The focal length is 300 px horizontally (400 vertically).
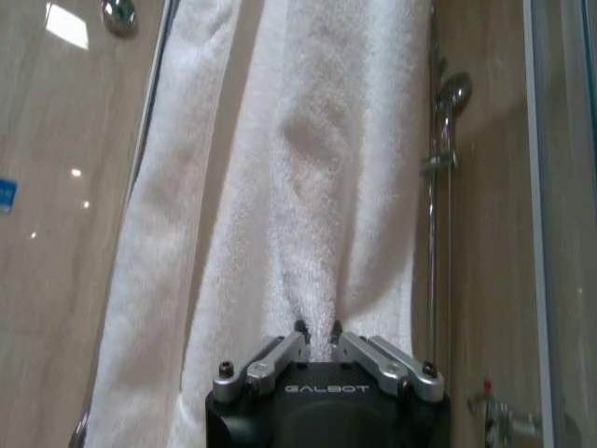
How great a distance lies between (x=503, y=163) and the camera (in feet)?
2.525

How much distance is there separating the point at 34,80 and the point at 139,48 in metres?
0.258

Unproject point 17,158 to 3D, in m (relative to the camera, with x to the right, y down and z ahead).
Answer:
(-0.677, -0.128, 0.716)

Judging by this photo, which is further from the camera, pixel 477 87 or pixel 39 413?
pixel 477 87

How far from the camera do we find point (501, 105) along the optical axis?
2.572 ft

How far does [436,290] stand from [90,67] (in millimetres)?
1052

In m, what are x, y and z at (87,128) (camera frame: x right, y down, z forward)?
(-0.564, -0.200, 0.789)

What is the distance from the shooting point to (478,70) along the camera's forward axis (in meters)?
0.848

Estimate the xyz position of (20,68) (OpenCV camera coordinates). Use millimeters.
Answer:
(-687, -296, 738)

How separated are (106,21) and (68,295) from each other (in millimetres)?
563

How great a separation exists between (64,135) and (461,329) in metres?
1.090

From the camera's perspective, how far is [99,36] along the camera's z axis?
0.825 metres

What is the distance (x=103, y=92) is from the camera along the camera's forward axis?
2.671 feet

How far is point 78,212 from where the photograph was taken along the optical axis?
2.490 feet

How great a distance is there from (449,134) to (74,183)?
1.022 meters

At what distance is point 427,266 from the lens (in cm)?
88.6

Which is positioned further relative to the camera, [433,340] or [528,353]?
[433,340]

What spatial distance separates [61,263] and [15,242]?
9.4 centimetres

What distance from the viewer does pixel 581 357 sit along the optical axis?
57.2cm

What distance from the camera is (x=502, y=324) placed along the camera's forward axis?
719 mm
